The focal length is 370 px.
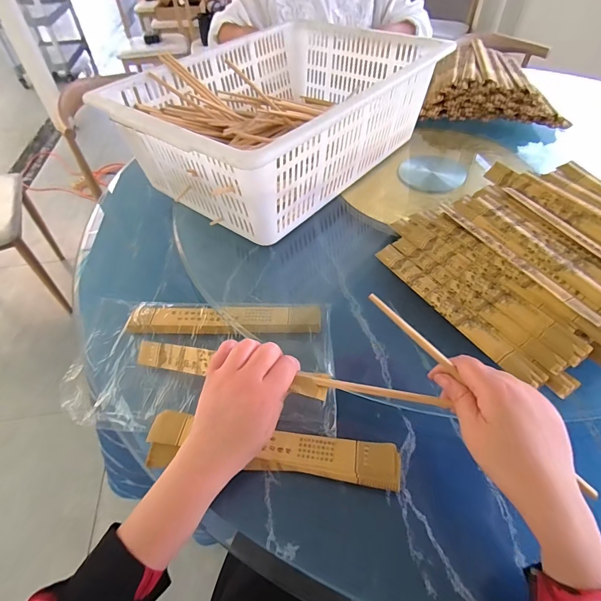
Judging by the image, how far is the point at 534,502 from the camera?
265mm

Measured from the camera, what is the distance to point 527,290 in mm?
431

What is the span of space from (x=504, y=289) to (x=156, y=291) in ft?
1.558

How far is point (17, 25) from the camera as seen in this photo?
1.625 meters

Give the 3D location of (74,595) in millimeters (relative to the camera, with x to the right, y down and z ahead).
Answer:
(-194, 253, 316)

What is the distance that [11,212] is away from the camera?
45.57 inches

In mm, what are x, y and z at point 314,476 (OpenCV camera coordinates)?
(15, 180, 377)

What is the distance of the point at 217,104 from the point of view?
2.237ft

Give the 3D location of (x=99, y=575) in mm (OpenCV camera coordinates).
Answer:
(-178, 244, 327)

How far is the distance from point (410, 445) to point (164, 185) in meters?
0.547

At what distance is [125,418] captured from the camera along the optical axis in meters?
0.427

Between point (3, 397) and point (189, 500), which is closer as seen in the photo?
point (189, 500)

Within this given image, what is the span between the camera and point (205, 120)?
24.05 inches

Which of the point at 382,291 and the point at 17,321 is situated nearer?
the point at 382,291

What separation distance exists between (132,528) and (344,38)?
84.3cm

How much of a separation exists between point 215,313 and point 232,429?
193mm

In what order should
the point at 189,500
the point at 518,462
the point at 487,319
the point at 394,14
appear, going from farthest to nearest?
1. the point at 394,14
2. the point at 487,319
3. the point at 189,500
4. the point at 518,462

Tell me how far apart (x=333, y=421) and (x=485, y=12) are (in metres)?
2.267

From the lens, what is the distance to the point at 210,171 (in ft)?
1.615

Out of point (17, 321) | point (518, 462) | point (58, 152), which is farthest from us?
point (58, 152)

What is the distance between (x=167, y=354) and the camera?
44.9 cm

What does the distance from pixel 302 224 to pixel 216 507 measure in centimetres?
40.5

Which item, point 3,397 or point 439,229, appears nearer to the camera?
point 439,229
